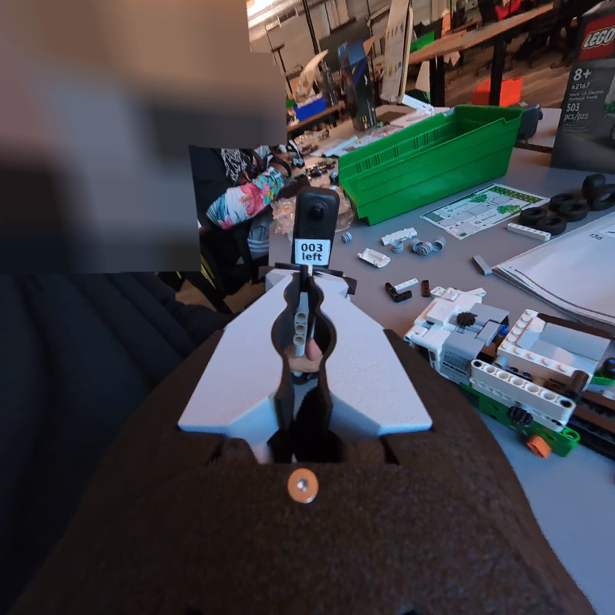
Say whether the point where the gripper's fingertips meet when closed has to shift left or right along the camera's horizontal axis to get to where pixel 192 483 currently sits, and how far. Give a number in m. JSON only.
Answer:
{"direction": "left", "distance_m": 0.021}

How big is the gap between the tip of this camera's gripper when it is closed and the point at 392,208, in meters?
0.430

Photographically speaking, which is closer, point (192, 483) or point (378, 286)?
point (192, 483)

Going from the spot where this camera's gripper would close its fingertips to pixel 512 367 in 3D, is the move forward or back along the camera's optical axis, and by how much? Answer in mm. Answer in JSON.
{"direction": "forward", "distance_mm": 45}

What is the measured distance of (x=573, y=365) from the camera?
17.4 centimetres

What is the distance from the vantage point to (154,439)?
6.1cm

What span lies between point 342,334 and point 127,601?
0.249 feet

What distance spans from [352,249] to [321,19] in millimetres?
6925

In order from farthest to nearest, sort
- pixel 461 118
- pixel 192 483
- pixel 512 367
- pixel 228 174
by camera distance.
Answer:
pixel 228 174
pixel 461 118
pixel 512 367
pixel 192 483

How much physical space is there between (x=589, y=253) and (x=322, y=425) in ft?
1.165

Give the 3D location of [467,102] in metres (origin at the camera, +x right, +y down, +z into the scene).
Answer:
(2.166, -2.771, 3.485)

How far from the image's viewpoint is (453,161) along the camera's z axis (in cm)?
45.7

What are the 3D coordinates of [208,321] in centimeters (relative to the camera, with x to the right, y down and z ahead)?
(-16.1, 2.3, 42.0)

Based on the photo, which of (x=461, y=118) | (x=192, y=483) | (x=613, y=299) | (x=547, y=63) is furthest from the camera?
(x=547, y=63)

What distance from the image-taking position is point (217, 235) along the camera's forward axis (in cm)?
105.8

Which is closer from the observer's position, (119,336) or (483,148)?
(119,336)

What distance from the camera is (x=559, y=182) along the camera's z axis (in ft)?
1.349

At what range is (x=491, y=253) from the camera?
13.89 inches

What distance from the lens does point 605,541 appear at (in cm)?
15.1

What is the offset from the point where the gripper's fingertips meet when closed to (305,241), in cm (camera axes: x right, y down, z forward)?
(-0.2, -5.8, 13.3)

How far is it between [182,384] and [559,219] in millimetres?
468

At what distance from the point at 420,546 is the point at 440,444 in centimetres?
2.3

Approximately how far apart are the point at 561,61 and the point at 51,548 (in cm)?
575.7

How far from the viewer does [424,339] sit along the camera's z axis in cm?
21.9

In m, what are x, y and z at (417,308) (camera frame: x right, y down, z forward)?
(0.140, 0.001, 0.330)

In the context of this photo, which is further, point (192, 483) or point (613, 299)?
point (613, 299)

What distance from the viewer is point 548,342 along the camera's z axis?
0.186 meters
